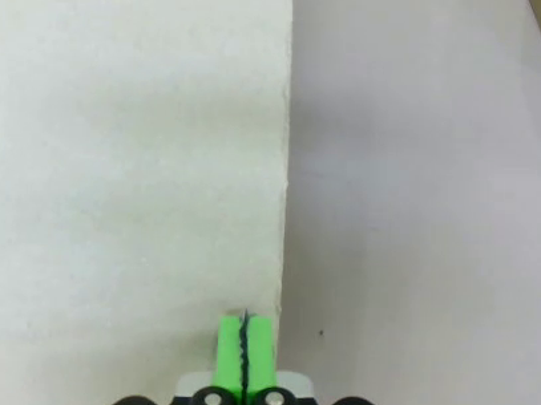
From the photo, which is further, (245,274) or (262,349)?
(245,274)

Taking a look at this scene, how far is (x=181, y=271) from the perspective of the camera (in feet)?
0.485

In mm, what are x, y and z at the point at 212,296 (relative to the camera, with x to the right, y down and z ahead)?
(-18, 30, 150)

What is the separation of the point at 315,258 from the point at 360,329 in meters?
0.047

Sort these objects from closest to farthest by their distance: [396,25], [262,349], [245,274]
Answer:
[262,349] < [245,274] < [396,25]

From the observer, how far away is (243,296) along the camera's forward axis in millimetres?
151

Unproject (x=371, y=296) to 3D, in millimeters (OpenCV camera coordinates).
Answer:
(54, 49, 249)

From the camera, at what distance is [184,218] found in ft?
0.479

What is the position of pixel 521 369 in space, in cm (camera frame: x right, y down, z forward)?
(15.6, 9.9, 25.6)

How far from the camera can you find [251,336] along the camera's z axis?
0.444 feet

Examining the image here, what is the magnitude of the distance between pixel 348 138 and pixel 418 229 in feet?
0.196

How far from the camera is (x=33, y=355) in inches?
5.69

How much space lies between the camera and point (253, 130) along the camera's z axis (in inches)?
5.71

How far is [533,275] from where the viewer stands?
0.252 meters

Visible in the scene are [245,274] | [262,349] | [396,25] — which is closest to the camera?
[262,349]

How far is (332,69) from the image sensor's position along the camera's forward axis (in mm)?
241

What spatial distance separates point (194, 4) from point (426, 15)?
0.153 metres

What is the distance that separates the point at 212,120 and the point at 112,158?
0.033 m

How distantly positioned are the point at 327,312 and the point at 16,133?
0.177m

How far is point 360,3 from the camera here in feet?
0.783

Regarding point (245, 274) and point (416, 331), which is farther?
point (416, 331)

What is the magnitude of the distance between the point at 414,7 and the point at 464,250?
0.133 meters

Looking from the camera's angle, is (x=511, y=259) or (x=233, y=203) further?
(x=511, y=259)
